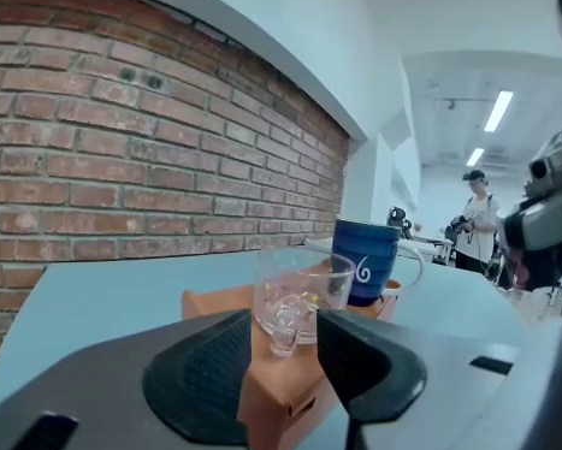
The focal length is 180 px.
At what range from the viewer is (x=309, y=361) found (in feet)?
0.361

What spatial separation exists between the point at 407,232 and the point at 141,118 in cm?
304.8

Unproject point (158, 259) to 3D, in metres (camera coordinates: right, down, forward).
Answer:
(-0.314, 0.088, 0.412)

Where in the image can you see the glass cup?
(300, 291)

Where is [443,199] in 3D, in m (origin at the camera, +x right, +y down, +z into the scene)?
(3.550, -0.565, 3.164)

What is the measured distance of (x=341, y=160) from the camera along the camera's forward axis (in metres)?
1.025

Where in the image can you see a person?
(480, 218)

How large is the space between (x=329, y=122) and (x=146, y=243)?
0.971 m

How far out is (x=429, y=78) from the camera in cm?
172.4

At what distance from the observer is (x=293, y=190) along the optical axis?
2.466 ft

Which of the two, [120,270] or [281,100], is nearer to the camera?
[120,270]

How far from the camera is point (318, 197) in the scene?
0.898 metres

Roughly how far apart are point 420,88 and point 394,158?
202.1cm

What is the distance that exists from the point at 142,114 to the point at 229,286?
17.41 inches

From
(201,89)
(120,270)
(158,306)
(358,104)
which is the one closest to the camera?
(158,306)

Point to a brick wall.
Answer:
(77, 134)

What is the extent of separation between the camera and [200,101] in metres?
0.420

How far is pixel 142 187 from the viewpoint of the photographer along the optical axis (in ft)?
1.198

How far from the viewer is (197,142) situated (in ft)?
1.453

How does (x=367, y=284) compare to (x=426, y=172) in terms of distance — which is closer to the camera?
(x=367, y=284)

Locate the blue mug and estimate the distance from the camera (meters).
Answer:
[365, 260], 0.167 meters
